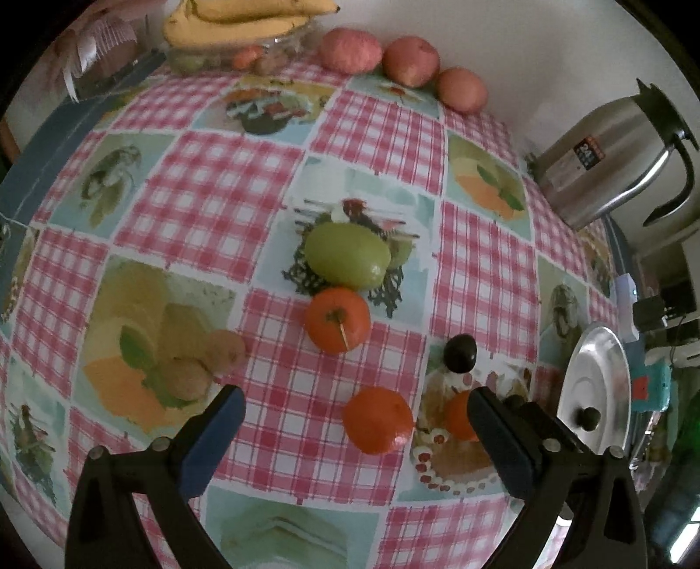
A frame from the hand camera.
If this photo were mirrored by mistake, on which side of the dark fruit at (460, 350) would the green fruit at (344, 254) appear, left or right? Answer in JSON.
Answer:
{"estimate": "right"}
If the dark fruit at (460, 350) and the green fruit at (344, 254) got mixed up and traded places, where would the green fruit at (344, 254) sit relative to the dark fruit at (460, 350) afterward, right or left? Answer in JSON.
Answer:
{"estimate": "right"}
